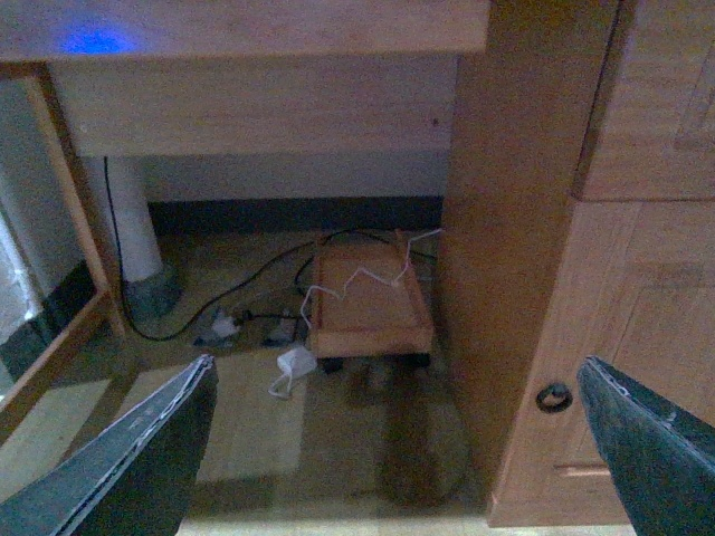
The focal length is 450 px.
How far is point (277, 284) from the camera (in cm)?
115.4
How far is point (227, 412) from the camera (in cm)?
81.2
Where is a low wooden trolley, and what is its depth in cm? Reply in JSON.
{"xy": [369, 300], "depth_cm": 101.3}
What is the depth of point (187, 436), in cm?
8.6
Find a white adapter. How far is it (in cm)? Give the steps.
Pixel: (294, 363)
Endpoints: (268, 392), (309, 351)
Size in pixels = sqrt((309 - 268)^2 + (392 - 351)^2) = 58 px
True size ≈ 11.5 cm
Distance from the camera = focal length * true size / size in pixels = 450 * 11.5 / 58 = 89.2 cm
